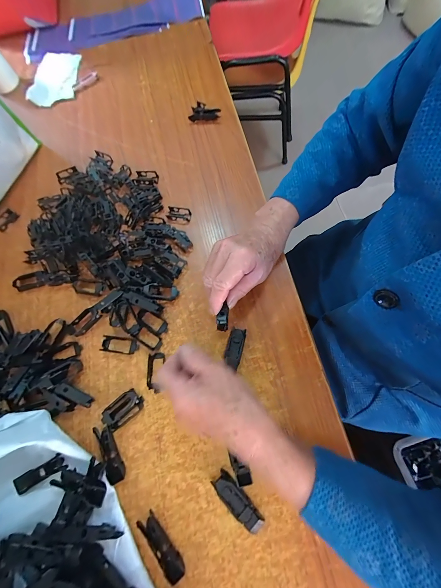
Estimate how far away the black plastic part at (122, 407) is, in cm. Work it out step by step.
Opposite edges: (104, 425), (139, 395)
True span ≈ 6.0 cm
Span in the image = √((139 − 104)² + (425 − 395)²) = 46 px
Focal length ≈ 250 px
Depth = focal length × true span / span in the image = 250 × 6.0 / 46 = 32.6 cm
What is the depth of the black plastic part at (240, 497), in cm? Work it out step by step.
Opposite edges: (217, 477), (259, 529)
True span ≈ 7.6 cm
Span in the image = √((259 − 217)² + (529 − 477)²) = 67 px
Depth = focal length × true span / span in the image = 250 × 7.6 / 67 = 28.4 cm
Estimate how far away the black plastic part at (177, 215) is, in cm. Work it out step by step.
Opposite edges: (166, 214), (191, 217)
True span ≈ 4.2 cm
Span in the image = √((191 − 166)² + (217 − 214)²) = 25 px
Depth = focal length × true span / span in the image = 250 × 4.2 / 25 = 42.0 cm
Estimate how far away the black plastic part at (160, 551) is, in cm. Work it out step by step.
Opposite edges: (146, 519), (180, 580)
True span ≈ 7.6 cm
Span in the image = √((180 − 146)² + (580 − 519)²) = 70 px
Depth = focal length × true span / span in the image = 250 × 7.6 / 70 = 27.1 cm
